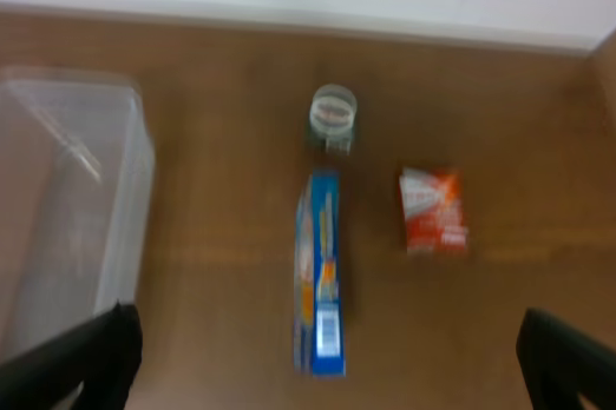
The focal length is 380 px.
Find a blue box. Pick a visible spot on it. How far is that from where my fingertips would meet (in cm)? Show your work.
Where the fingertips would meet: pixel (327, 336), depth: about 9.5 cm
Blue box: pixel (316, 337), depth: about 30.4 cm
Ahead = object depth - fingertip depth = 30.4 - 9.5 = 20.9 cm
Right of the fingertips: about -0.9 cm
Down from the fingertips: about 7.7 cm
Total distance = sqrt(ahead^2 + right^2 + down^2) = sqrt(20.9^2 + (-0.9)^2 + 7.7^2) = 22.3 cm
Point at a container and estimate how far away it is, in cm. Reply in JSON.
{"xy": [54, 176], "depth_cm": 41.6}
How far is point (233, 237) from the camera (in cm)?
42.5
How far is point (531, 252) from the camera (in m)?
0.47
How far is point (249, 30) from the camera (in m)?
0.52
